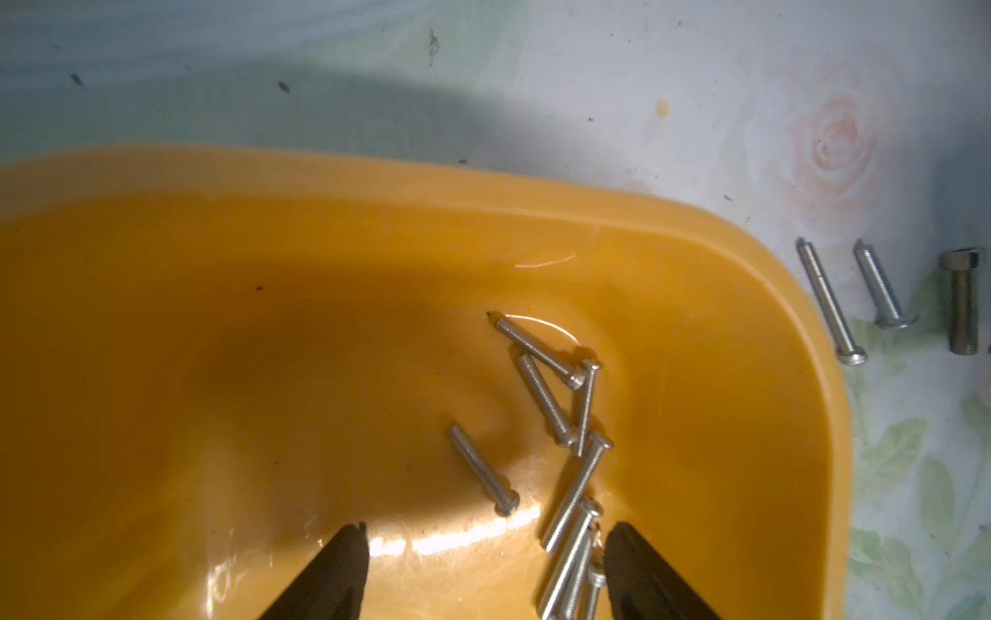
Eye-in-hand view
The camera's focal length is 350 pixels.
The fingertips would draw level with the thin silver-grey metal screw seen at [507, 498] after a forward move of 19 millimeters.
